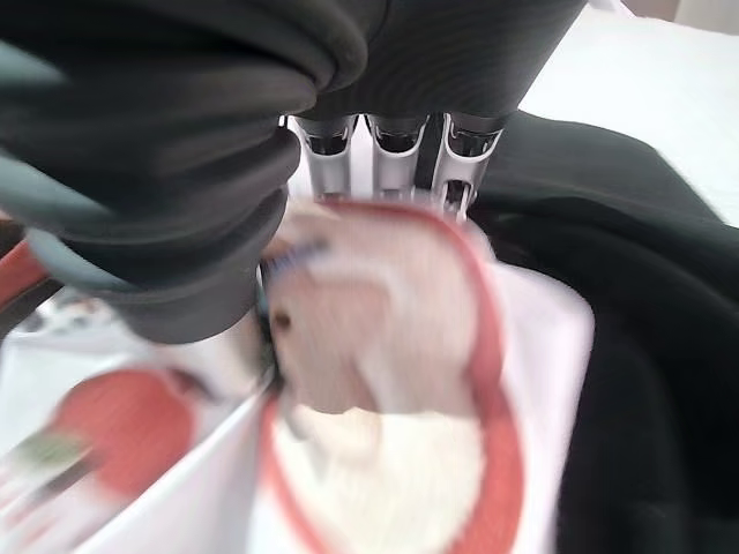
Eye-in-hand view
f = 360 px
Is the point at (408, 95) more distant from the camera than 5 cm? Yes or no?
yes
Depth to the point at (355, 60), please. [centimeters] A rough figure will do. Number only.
6
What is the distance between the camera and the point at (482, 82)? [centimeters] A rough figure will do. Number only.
8
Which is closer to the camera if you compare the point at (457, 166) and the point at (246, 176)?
point at (246, 176)
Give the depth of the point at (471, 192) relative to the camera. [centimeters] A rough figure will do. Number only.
12
